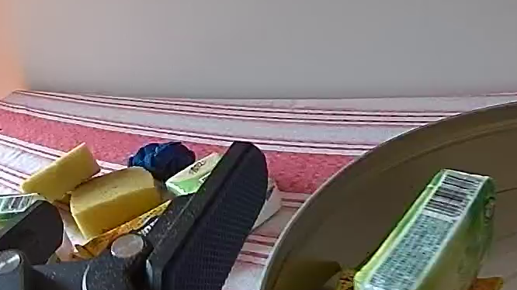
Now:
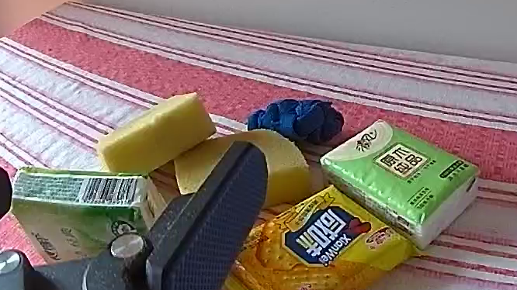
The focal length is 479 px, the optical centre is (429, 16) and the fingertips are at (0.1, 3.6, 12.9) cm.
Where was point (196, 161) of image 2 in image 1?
[84, 192]
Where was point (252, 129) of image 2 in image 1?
[128, 167]
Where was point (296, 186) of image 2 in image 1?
[146, 203]
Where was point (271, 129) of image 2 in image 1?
[139, 166]
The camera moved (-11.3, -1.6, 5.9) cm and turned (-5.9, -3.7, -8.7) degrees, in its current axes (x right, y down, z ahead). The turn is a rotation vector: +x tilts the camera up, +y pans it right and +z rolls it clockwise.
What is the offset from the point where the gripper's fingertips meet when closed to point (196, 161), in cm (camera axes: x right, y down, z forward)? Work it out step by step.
Same point in image 1: (84, 192)
Lens distortion: too large to triangulate
Estimated depth ≈ 20.9 cm
Right of the camera ≈ -11.6 cm
Down from the camera ≈ 7.2 cm
From the fingertips = (right, down, depth) - fingertips = (-11.6, 7.2, 20.9) - (0.1, 3.6, 12.9) = (-11.7, 3.6, 8.0) cm
If I closed now, would that point be between the fingertips? no
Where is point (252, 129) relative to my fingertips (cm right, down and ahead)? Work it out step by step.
Same point in image 1: (128, 167)
Lens distortion: too large to triangulate
Estimated depth ≈ 25.1 cm
Right of the camera ≈ -9.9 cm
Down from the camera ≈ 6.4 cm
From the fingertips = (right, down, depth) - fingertips = (-9.9, 6.4, 25.1) - (0.1, 3.6, 12.9) = (-10.0, 2.8, 12.2) cm
If I closed now, would that point be between the fingertips? no
